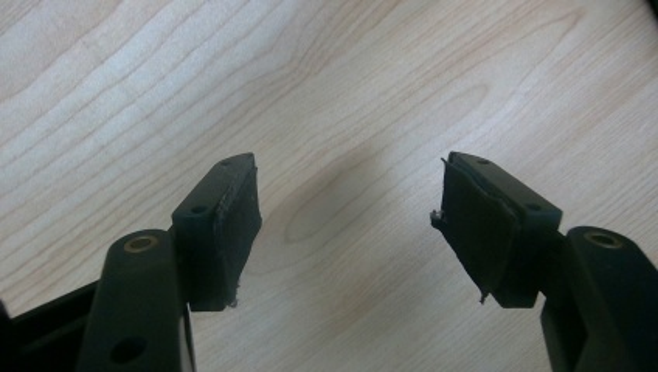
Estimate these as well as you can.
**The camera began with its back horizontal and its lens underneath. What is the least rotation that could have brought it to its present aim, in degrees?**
6

